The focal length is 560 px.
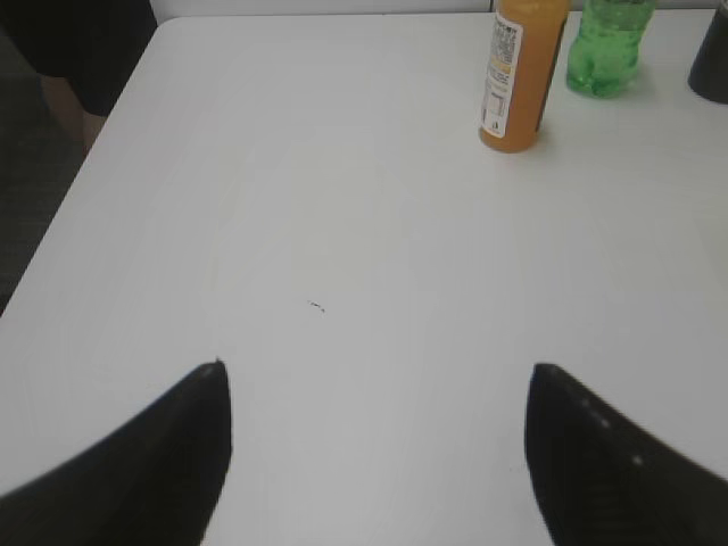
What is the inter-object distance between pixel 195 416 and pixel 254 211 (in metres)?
0.329

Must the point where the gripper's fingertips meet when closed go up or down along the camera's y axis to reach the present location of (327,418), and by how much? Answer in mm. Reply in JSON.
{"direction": "down", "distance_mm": 57}

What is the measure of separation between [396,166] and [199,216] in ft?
0.512

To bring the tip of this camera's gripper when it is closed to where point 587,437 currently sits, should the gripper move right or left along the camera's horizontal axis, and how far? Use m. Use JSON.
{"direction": "right", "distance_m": 0.033}

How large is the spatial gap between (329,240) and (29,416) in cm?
20.7

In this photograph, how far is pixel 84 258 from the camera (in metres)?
0.391

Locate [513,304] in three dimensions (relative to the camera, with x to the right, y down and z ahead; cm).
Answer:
(9.2, 3.0, 35.4)

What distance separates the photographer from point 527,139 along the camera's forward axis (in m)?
0.440

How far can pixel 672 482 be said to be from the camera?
0.075 meters

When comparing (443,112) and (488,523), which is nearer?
(488,523)

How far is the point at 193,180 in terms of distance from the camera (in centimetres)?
44.1

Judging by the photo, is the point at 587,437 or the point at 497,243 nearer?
the point at 587,437

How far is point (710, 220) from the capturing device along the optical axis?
0.396 meters

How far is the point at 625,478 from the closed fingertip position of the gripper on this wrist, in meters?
0.054

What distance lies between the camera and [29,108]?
5.540 ft

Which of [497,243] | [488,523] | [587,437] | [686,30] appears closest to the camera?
[587,437]

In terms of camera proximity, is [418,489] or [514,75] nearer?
[418,489]

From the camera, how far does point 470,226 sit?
39.9cm

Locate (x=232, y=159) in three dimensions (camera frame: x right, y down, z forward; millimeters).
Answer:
(-110, -79, 455)

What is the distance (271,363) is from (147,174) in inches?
8.19

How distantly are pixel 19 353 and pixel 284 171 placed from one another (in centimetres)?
21.9

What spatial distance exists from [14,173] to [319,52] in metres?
1.299

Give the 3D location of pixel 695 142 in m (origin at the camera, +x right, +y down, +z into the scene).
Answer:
(0.262, -0.092, 0.451)

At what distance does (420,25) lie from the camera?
1.916ft

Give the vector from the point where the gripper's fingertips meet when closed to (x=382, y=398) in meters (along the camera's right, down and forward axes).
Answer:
(0.006, 0.048, 0.196)

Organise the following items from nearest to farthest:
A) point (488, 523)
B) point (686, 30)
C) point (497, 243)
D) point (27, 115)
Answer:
point (488, 523), point (497, 243), point (686, 30), point (27, 115)

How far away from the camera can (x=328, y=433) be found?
0.304 m
